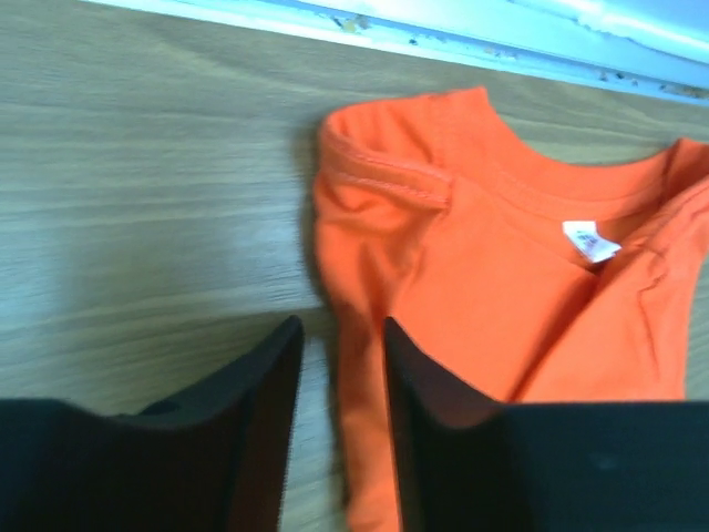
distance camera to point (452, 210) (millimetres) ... 166
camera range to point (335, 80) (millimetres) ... 154
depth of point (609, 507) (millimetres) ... 29
